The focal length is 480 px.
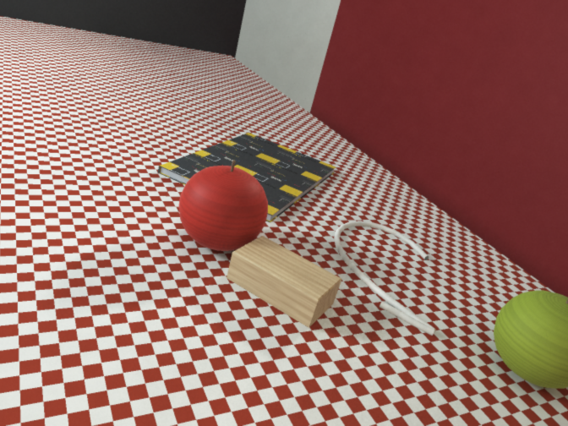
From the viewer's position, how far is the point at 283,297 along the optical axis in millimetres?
381

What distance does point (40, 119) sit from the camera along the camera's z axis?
61.0 centimetres

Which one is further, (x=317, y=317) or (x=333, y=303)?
(x=333, y=303)

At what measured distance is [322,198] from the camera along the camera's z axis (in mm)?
609

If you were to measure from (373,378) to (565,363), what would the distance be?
0.456 ft

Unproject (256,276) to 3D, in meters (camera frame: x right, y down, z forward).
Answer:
(-0.022, 0.052, 0.390)

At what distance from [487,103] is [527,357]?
73.0 cm

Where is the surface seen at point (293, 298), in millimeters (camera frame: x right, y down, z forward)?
(8, 67, 376)

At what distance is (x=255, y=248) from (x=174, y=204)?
134 millimetres

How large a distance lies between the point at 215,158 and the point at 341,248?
217mm

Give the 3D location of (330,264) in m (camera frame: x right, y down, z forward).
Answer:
(0.045, 0.051, 0.469)

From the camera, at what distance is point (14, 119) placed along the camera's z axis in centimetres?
59.1

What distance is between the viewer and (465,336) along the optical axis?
0.418 metres

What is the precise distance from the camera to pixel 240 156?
0.639m

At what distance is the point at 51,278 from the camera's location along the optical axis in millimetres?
356

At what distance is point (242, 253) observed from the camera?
397 millimetres

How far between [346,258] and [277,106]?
0.546 metres

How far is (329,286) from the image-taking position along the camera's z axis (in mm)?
384

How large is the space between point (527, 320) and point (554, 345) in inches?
0.93
